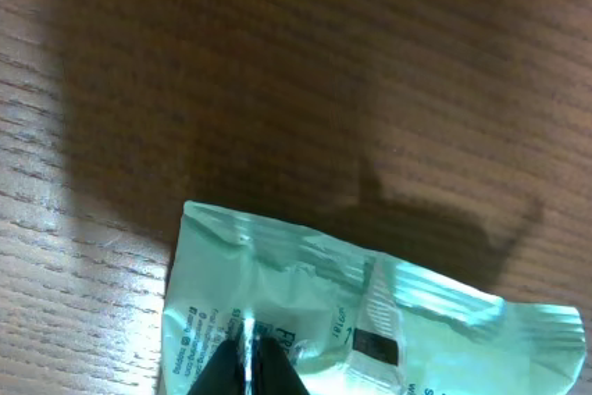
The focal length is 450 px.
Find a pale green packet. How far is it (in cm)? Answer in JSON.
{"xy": [439, 366], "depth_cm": 9.1}
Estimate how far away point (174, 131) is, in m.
0.09
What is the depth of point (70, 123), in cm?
8.6
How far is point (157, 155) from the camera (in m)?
0.09
